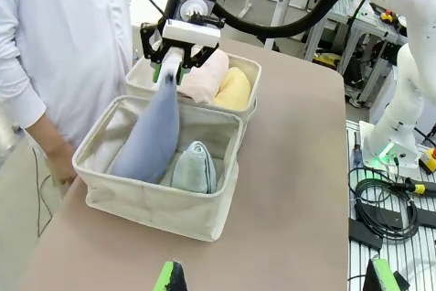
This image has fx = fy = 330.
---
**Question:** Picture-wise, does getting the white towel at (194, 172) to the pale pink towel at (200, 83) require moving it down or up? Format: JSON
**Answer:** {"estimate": "up"}

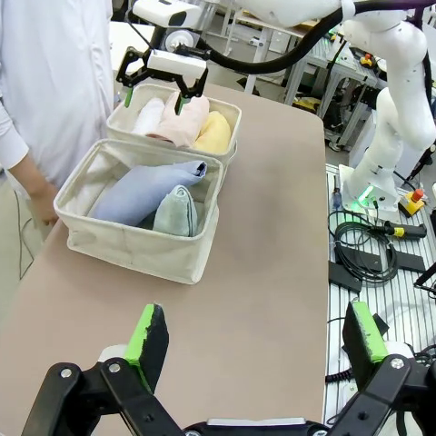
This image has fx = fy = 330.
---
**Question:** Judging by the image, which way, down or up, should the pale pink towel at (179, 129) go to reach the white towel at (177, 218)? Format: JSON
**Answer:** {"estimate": "down"}

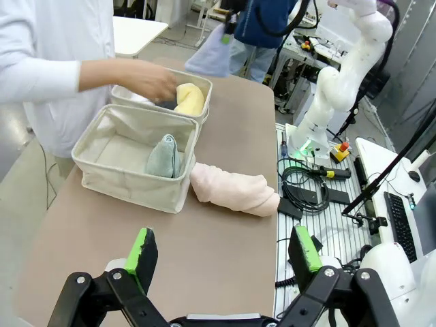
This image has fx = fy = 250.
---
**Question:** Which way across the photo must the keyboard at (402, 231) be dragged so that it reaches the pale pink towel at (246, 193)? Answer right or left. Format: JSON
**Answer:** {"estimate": "left"}

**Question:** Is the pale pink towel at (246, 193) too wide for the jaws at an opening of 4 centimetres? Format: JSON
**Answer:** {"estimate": true}

